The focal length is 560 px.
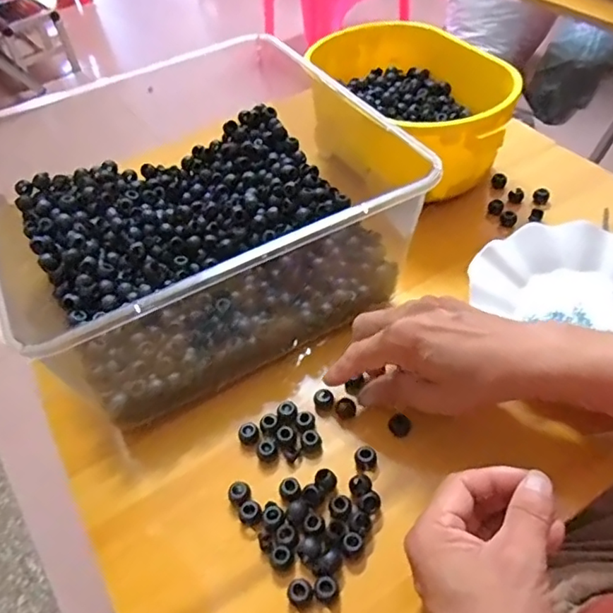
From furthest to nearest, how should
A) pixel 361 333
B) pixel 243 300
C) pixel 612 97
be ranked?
pixel 612 97
pixel 243 300
pixel 361 333

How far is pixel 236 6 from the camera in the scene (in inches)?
92.47

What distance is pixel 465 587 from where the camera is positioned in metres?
0.270

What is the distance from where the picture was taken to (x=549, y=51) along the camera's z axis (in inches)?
67.23

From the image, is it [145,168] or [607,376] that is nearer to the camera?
[607,376]

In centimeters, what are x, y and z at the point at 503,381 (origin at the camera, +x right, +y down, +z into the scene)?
(12.5, 4.7, 35.4)

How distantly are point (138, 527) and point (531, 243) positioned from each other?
39.9 centimetres

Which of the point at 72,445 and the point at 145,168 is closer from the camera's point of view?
the point at 72,445

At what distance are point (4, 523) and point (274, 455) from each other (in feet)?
2.477

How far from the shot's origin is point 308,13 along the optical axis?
1574mm

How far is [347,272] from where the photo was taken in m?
0.460

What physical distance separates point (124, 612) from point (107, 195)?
0.357 meters

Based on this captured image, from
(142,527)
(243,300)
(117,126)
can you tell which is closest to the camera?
(142,527)

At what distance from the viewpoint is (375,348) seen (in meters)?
0.375

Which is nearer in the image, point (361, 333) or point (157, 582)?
point (157, 582)

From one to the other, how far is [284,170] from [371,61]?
0.220m

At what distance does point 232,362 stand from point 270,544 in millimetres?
130

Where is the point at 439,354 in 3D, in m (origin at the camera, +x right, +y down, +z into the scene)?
(0.086, 0.031, 0.358)

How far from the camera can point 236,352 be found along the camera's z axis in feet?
1.379

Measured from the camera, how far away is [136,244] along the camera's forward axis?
48.7cm

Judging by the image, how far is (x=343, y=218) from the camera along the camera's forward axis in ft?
1.172

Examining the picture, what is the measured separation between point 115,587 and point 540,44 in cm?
187.5

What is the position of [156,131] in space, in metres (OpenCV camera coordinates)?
(-0.542, -0.631, 2.006)
